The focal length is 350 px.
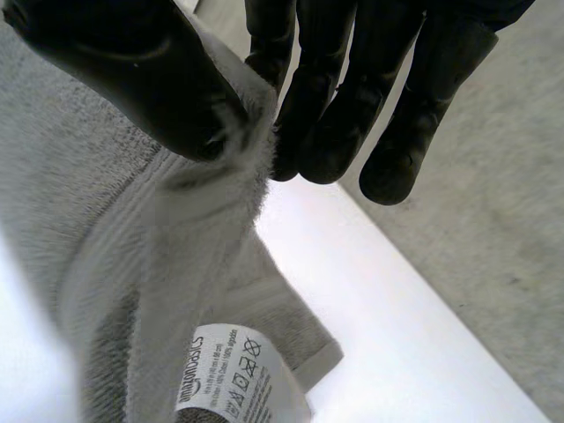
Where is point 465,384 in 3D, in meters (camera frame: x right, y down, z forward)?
(0.241, 0.227, 0.444)

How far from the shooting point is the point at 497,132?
0.536 metres

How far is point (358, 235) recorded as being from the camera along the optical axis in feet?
1.908

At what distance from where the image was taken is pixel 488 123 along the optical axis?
1.783 feet

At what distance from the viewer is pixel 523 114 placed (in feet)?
1.688

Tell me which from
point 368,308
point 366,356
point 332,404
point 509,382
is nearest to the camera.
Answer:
point 332,404

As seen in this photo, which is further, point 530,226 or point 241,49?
point 241,49

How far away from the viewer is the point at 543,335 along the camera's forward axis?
511 millimetres

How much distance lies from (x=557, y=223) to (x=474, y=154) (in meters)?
0.151

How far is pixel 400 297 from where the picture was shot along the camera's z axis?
20.12 inches

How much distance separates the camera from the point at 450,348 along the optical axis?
0.489 metres

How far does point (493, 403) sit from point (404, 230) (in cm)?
28.7

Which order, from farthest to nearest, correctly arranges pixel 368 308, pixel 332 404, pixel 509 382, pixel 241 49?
1. pixel 241 49
2. pixel 509 382
3. pixel 368 308
4. pixel 332 404

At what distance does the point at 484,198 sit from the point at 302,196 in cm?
29.0

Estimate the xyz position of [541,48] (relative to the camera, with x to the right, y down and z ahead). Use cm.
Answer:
(38.0, -23.1, 49.8)

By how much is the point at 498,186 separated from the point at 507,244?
0.300 feet

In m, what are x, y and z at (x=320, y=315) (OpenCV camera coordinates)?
(0.045, 0.116, 0.374)

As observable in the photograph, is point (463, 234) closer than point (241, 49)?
Yes

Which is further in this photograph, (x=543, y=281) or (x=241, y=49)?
(x=241, y=49)

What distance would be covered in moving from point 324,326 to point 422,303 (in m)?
0.250

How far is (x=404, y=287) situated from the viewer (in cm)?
54.2

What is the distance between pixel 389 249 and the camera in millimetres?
619

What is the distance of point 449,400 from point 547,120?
411 mm
